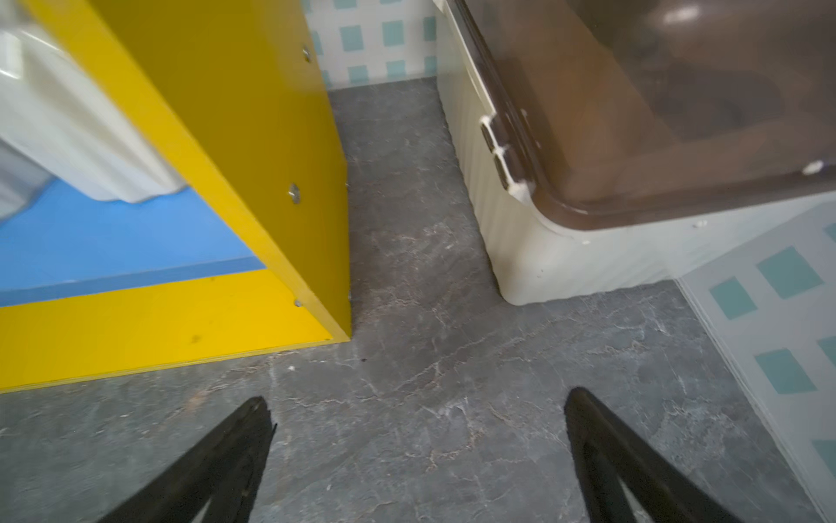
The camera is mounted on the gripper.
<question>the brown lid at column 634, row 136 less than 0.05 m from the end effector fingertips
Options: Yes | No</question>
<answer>No</answer>
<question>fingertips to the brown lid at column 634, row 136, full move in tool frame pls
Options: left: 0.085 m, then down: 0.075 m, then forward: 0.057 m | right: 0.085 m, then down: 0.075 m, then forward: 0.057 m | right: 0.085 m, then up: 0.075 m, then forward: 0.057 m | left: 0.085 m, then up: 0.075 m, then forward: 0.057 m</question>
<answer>right: 0.085 m, then up: 0.075 m, then forward: 0.057 m</answer>
